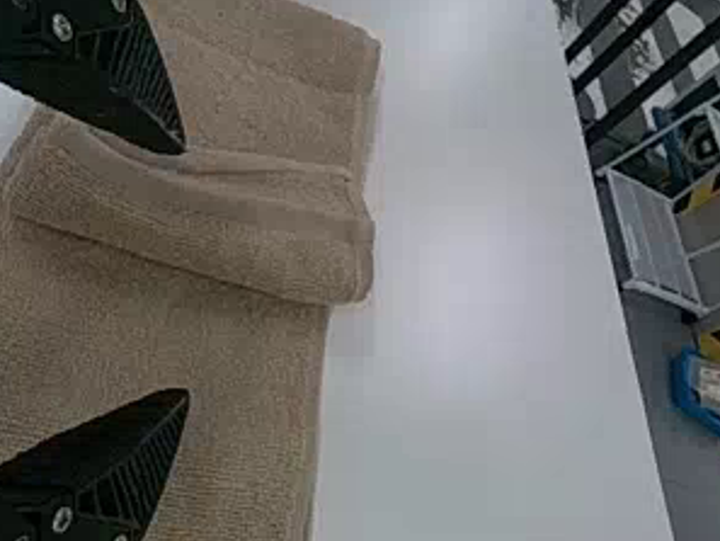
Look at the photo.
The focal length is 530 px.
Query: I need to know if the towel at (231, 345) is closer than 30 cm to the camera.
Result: Yes.
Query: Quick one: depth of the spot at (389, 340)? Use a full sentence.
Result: The distance from the camera to the spot at (389, 340) comes out to 30.3 cm.
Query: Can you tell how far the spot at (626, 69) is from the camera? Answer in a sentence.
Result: From the viewpoint of this photo, the spot at (626, 69) is 290.5 cm away.
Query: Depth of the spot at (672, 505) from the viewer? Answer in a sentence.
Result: The z-distance from the camera to the spot at (672, 505) is 148.8 cm.
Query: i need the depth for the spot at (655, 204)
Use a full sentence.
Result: The distance from the camera to the spot at (655, 204) comes out to 209.8 cm.
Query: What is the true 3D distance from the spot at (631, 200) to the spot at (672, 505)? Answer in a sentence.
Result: Going straight from the spot at (631, 200) to the spot at (672, 505) covers 112.4 cm.
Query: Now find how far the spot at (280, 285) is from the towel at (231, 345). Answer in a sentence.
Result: A straight line from the towel at (231, 345) to the spot at (280, 285) would be 3.6 cm long.
